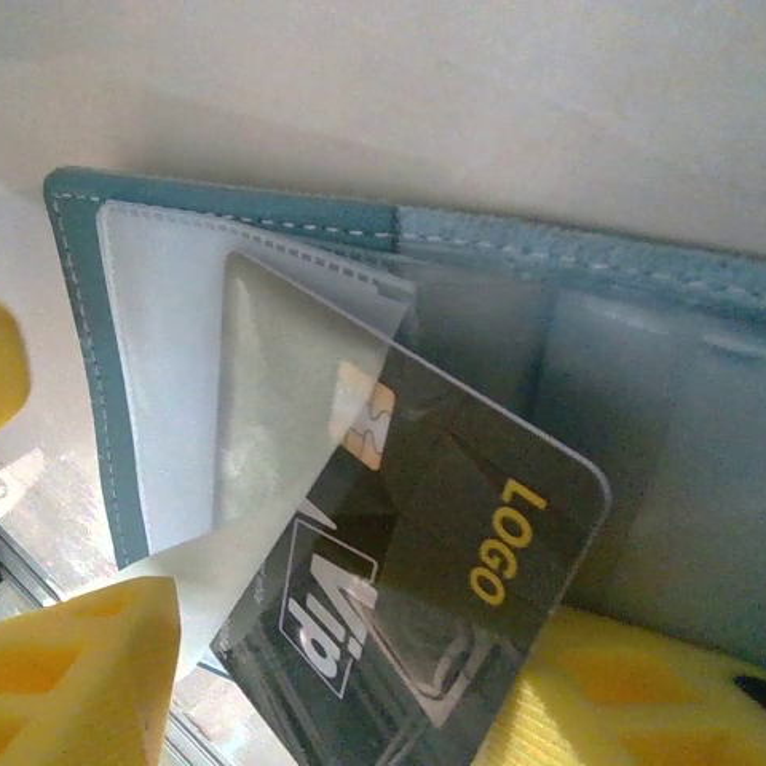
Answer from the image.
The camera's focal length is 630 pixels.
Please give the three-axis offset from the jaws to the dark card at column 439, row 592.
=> 0.6 inches right, 0.7 inches up, 0.6 inches back
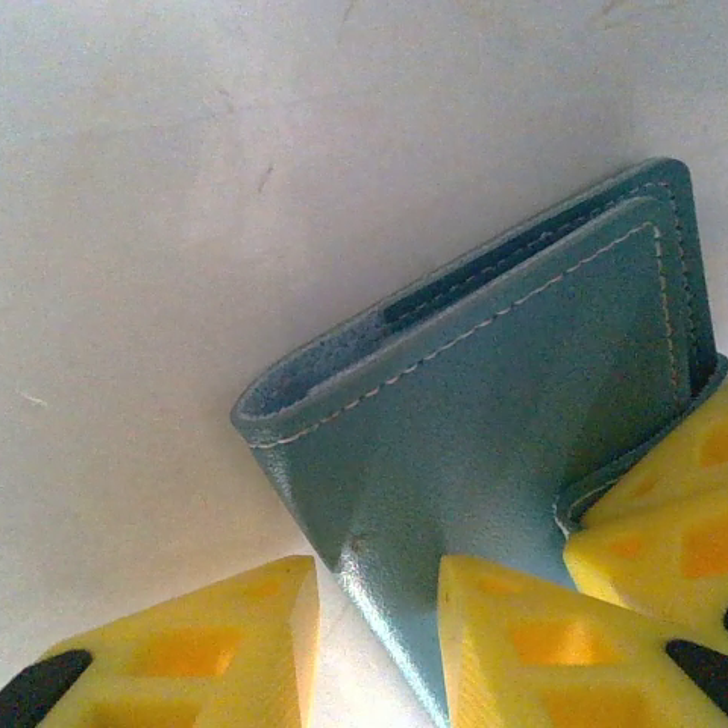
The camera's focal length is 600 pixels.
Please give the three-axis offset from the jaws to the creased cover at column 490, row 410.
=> 0.6 inches right, 1.1 inches up, 0.3 inches forward
